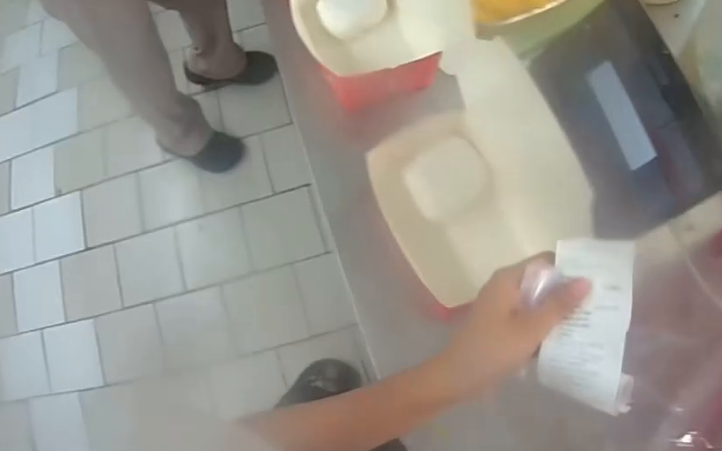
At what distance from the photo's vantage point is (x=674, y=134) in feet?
1.530

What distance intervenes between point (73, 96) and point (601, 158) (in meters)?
1.722

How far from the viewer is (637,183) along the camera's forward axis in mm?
498

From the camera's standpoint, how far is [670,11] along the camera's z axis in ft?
2.037

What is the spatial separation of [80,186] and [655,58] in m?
1.536

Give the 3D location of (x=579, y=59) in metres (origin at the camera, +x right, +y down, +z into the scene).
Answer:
(0.243, -0.181, 0.551)

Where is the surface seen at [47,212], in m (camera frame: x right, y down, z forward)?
(-0.935, -0.006, 1.431)

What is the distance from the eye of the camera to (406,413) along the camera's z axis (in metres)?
0.366

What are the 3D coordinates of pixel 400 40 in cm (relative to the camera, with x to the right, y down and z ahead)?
(4.6, -22.0, 62.1)

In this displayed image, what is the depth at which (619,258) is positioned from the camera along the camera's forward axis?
347 millimetres

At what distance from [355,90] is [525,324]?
0.369 metres

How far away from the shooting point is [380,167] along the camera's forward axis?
1.875 ft

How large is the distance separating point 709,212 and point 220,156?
4.055ft

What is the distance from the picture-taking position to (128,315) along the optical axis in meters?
1.342

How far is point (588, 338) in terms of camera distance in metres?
0.338

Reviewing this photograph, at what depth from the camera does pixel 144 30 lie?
3.116 feet
